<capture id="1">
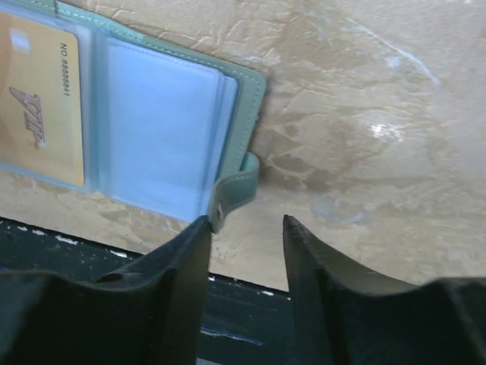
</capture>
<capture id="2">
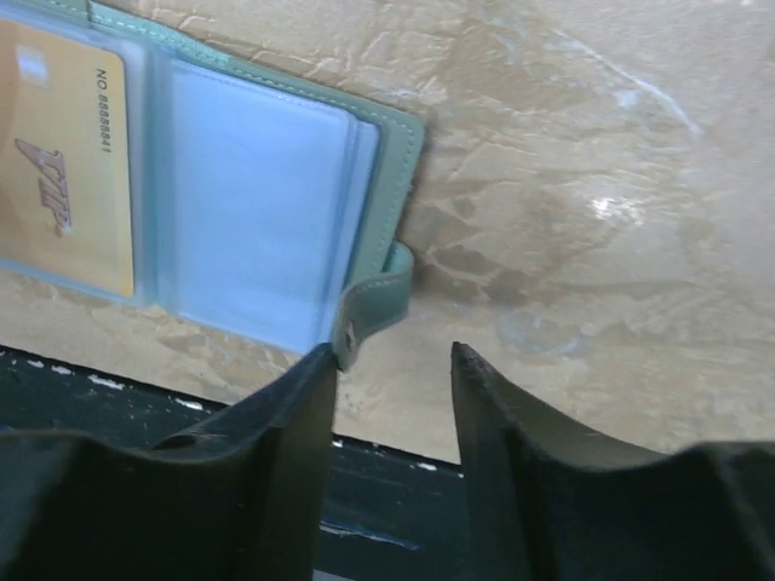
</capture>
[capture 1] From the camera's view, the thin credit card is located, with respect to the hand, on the left.
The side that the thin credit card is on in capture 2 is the left.
